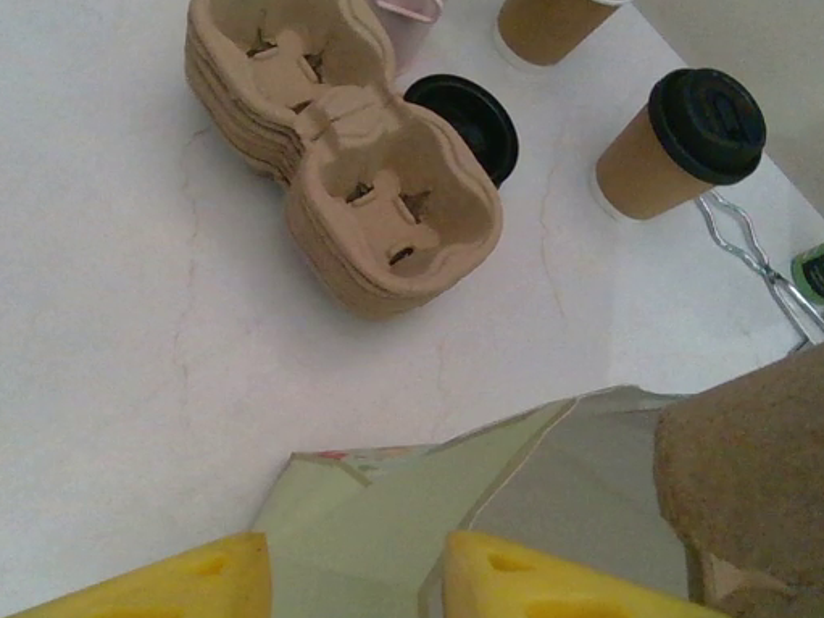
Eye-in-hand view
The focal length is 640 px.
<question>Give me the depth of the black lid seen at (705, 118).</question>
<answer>16.3 in</answer>
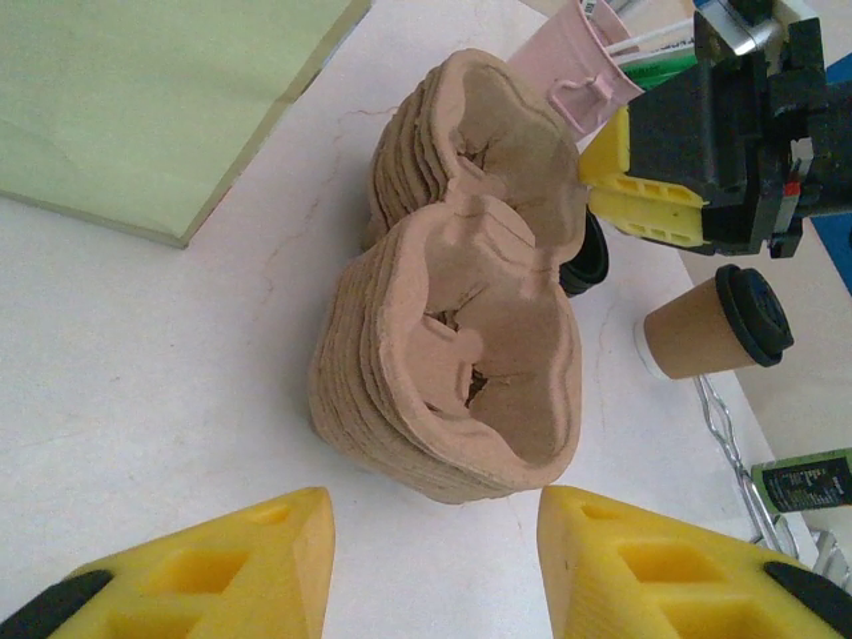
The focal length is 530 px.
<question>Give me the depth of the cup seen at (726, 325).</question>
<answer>15.9 in</answer>
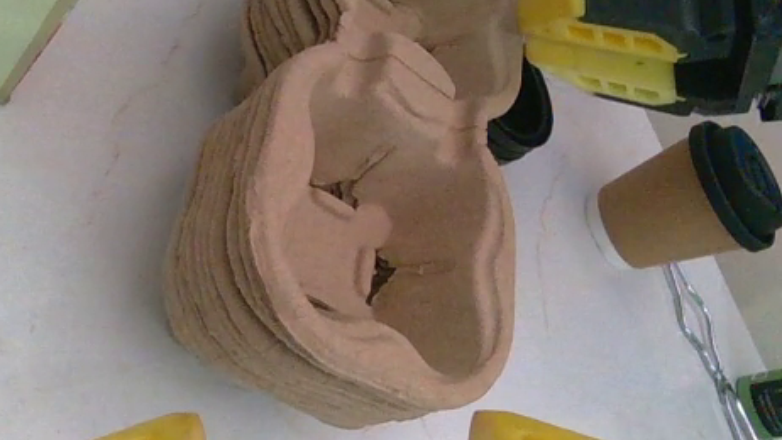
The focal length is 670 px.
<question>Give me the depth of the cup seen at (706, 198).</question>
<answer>15.8 in</answer>
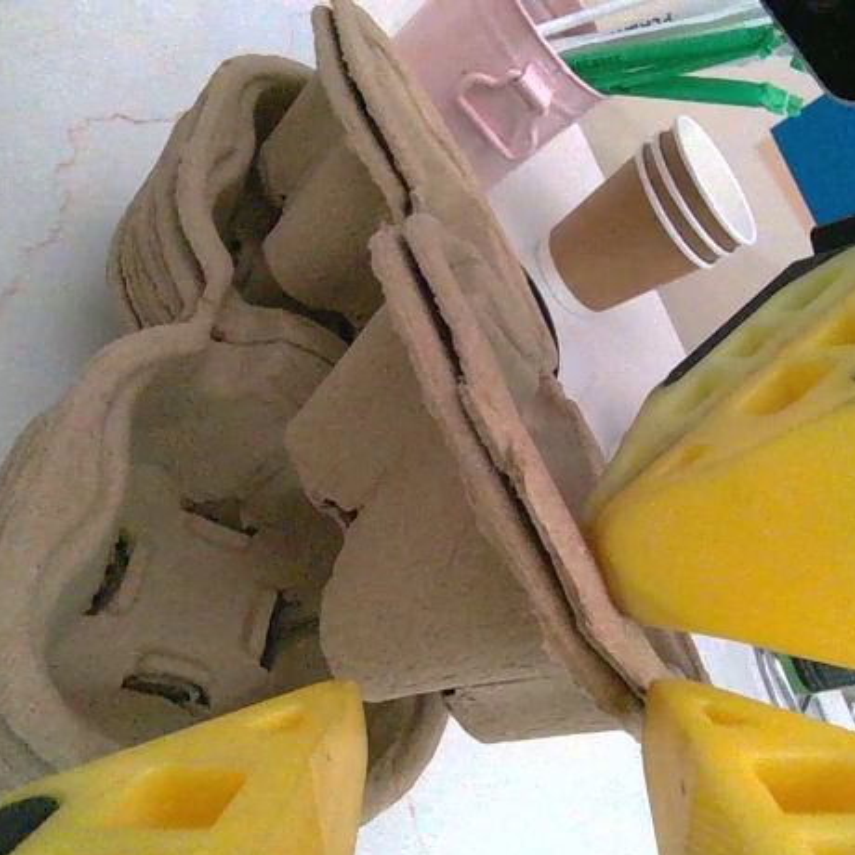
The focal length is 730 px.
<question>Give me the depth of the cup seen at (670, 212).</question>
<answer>16.3 in</answer>
